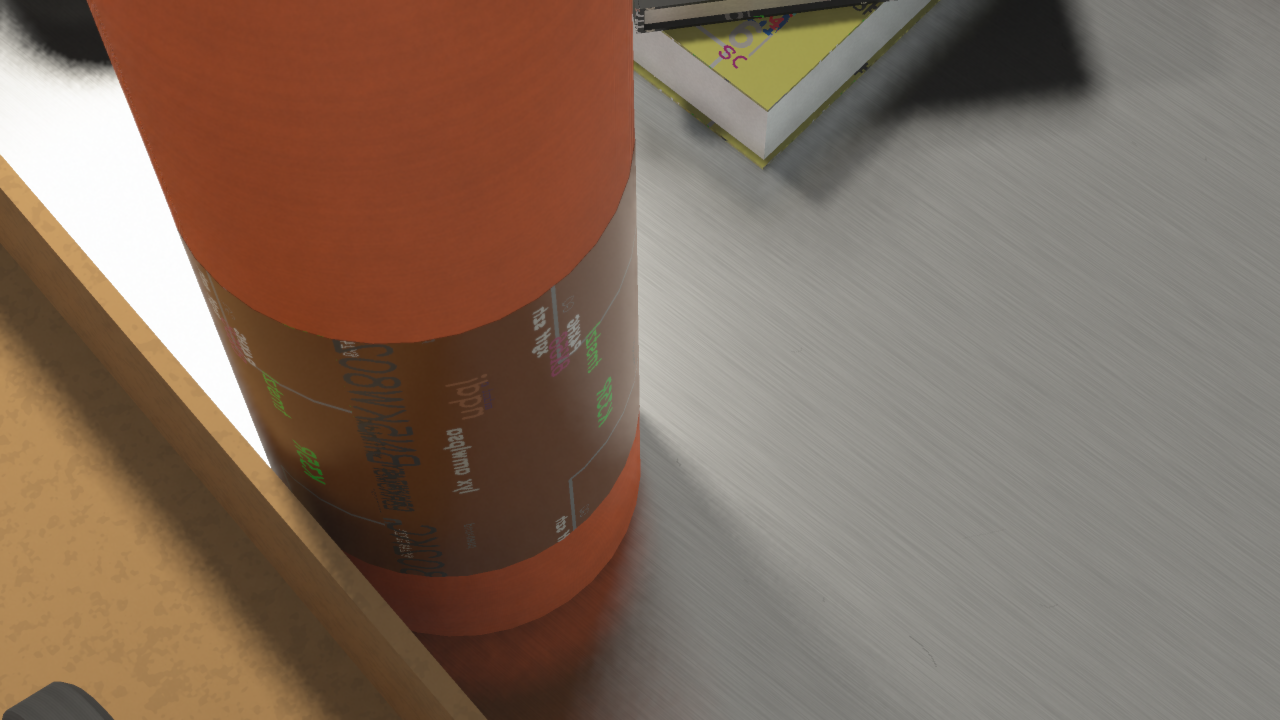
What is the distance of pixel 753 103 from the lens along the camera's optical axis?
22.11 inches

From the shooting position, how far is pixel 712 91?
574 millimetres

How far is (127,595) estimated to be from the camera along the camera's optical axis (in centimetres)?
52.4

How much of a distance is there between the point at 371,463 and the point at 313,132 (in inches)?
4.84

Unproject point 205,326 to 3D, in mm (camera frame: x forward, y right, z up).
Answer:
(560, -112, 9)

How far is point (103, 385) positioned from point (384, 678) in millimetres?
119

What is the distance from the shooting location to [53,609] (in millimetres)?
523

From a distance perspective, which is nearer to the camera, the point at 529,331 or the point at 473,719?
the point at 529,331

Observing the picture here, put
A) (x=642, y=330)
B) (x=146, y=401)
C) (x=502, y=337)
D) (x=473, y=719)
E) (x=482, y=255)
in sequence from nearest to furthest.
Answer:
(x=482, y=255) < (x=502, y=337) < (x=473, y=719) < (x=146, y=401) < (x=642, y=330)

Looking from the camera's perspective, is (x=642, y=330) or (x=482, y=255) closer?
(x=482, y=255)

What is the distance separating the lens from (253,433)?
0.546 metres

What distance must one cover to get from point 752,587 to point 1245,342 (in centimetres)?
14.4

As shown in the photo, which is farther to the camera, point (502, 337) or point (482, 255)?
point (502, 337)

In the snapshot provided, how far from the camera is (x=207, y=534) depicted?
53.1cm

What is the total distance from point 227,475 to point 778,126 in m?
0.178

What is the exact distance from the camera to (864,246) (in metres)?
0.569

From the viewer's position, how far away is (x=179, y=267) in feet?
1.863

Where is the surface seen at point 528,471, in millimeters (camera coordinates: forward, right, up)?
(448, -23, -23)

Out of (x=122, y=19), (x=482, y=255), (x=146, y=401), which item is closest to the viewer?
(x=122, y=19)

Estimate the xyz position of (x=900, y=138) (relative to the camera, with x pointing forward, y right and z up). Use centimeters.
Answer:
(58.4, 7.0, 5.9)

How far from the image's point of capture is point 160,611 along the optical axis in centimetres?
52.2

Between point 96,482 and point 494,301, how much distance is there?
0.645 feet

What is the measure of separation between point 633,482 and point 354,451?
0.353 ft
